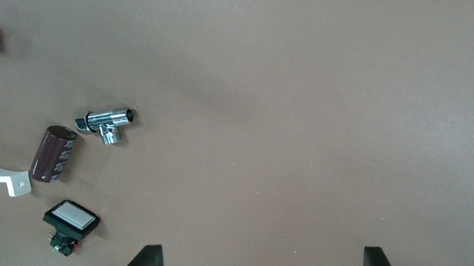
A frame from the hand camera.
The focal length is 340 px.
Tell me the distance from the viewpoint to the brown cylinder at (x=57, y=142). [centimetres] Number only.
37.4
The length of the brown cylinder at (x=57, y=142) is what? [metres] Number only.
0.066
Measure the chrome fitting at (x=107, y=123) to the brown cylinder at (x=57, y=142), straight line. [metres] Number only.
0.060
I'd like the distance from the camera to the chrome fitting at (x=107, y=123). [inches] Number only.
14.7
